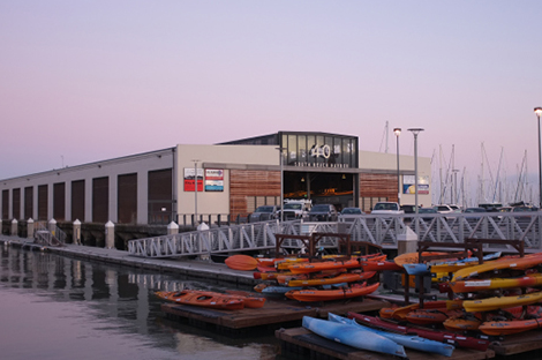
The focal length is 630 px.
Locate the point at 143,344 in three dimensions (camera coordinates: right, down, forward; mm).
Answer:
(-3679, 4751, 18388)

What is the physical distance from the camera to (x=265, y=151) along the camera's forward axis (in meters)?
61.5

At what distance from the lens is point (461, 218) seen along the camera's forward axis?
86.1 feet

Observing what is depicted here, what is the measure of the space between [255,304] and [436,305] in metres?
6.19

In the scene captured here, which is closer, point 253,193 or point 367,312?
point 367,312

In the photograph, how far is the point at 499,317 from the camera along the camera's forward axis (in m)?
15.9

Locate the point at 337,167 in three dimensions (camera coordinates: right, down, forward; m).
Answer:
(6.91, -1.26, 65.74)

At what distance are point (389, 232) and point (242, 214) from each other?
30083 millimetres

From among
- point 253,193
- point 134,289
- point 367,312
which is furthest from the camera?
point 253,193

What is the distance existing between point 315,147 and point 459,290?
162 ft

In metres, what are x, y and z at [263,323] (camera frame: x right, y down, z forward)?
(-0.23, 4.41, 19.39)

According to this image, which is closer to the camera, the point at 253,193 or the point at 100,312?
the point at 100,312

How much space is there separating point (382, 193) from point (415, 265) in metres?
50.1

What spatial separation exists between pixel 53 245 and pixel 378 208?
3156cm

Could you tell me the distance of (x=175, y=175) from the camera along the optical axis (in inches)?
2244

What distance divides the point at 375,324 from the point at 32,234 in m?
66.8

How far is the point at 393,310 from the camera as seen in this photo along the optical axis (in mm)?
17830

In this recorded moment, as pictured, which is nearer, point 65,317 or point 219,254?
point 65,317

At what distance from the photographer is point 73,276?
38123 mm

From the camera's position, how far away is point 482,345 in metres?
14.5

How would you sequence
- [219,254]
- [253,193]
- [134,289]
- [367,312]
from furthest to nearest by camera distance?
[253,193], [219,254], [134,289], [367,312]

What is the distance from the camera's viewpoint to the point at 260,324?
1983 cm

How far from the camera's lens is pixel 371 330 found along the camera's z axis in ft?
52.2
